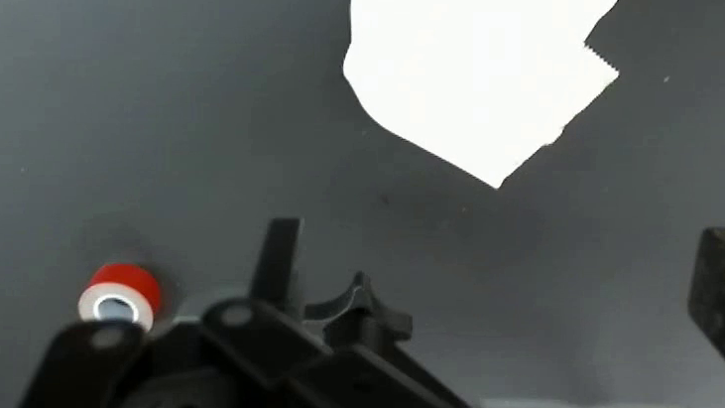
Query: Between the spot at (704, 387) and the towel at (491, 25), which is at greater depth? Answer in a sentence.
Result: The spot at (704, 387) is farther.
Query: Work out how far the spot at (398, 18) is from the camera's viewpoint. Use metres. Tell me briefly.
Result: Around 0.425 m.
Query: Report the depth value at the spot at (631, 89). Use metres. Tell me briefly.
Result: 0.447 m from the camera.
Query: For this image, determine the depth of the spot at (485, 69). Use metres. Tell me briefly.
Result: Roughly 0.440 m from the viewpoint.
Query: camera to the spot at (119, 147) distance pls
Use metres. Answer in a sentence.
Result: It's 0.479 m away.
